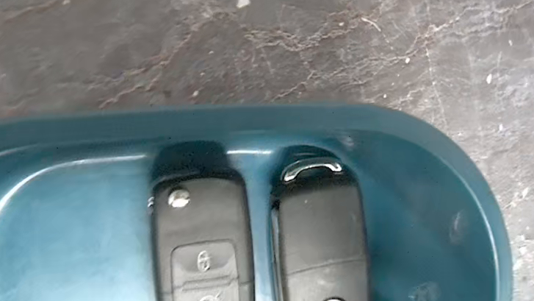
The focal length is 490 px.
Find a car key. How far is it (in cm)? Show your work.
Location: (197, 207)
Opposite edges: (156, 279), (253, 270)
Apparent size = sqrt((253 - 156)^2 + (279 - 270)^2) = 97 px
Actual size ≈ 3.1 cm
Distance = focal length * actual size / apparent size = 490 * 3.1 / 97 = 15.7 cm
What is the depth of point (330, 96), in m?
0.182
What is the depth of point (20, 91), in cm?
15.7
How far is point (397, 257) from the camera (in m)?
0.164
